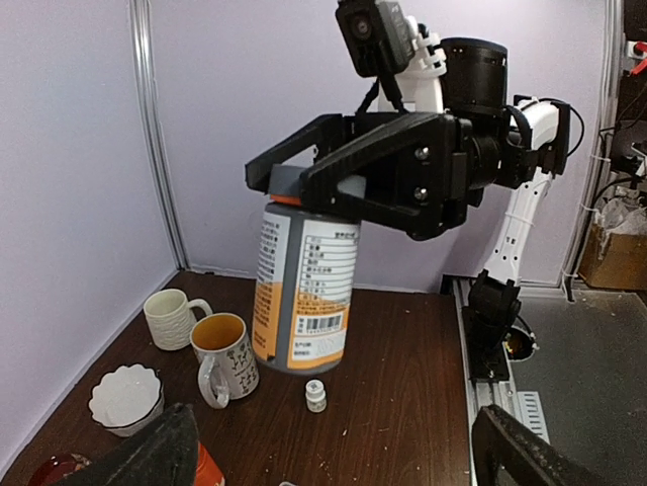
Give the sideways direction in the photo in which the mug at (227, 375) must be moved to align with the gripper.
Right.

So, is the small orange bottle currently left of my fingers? (Y/N)
Y.

In the picture, does the path from the mug to the small orange bottle go down or up?
Down.

